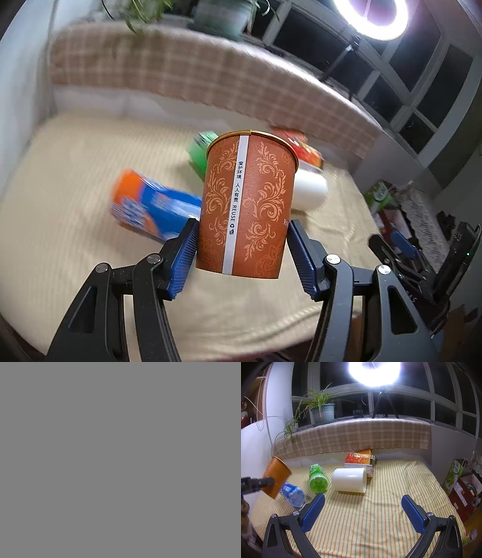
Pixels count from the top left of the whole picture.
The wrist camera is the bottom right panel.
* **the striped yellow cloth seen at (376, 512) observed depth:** 0.21 meters.
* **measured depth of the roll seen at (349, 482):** 0.24 meters.
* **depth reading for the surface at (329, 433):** 0.37 meters.
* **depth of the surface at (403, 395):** 0.84 meters.
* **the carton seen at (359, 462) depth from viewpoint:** 0.30 meters.
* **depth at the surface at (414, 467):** 0.34 meters.
